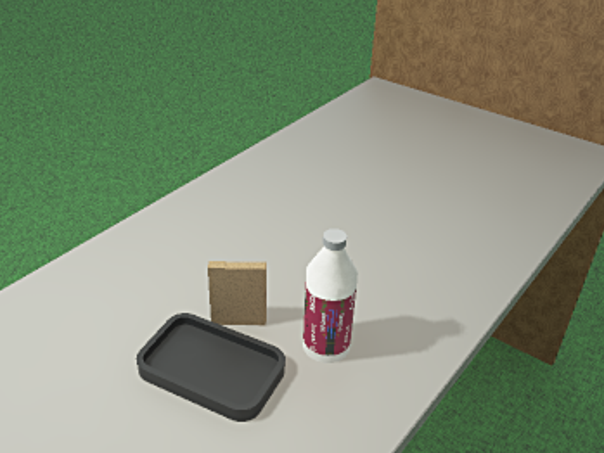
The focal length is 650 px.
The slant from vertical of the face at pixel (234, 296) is 0 degrees.
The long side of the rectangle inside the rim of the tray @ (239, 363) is 7 in.
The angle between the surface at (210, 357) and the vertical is 90 degrees.
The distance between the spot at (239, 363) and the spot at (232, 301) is 4 in.
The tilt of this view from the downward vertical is 54 degrees.
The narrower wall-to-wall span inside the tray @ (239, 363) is 4 in.
